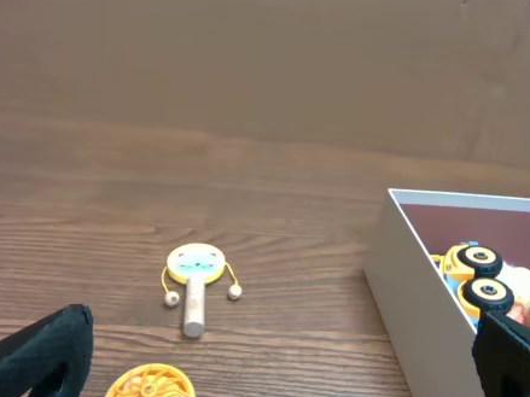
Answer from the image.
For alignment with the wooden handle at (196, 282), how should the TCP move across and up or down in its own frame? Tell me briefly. Shift 2.9in left and 5.4in down.
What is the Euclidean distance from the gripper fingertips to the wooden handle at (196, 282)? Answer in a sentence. From the fingertips, the distance to the wooden handle at (196, 282) comes to 9.3in.
